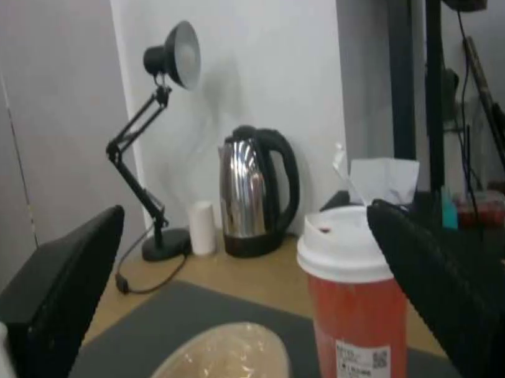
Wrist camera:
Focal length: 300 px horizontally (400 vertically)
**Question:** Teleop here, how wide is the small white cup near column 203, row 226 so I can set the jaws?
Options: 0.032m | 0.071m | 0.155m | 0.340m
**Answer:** 0.071m

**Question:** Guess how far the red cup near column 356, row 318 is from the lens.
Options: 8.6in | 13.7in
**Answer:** 8.6in

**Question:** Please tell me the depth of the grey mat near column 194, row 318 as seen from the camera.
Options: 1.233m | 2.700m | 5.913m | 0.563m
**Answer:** 0.563m

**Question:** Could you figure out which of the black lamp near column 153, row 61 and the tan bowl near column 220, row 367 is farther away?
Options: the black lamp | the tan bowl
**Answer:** the black lamp

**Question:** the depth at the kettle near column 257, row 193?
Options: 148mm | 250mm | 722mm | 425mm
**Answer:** 722mm

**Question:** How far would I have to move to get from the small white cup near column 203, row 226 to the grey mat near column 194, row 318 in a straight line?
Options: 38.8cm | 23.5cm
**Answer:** 23.5cm

